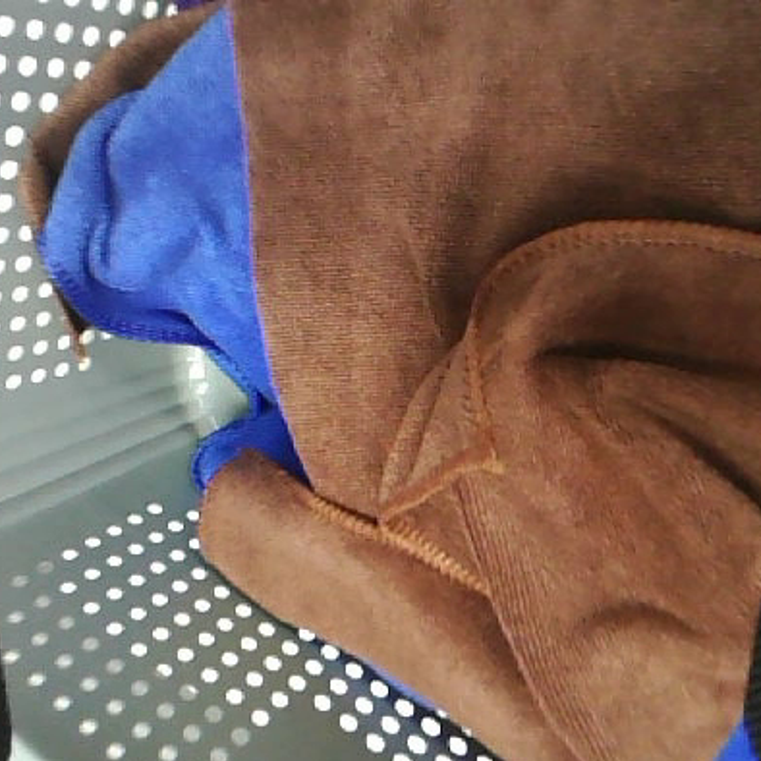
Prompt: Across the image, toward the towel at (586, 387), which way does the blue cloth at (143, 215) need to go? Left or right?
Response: right

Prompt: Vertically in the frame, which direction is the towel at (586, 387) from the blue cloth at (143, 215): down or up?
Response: down

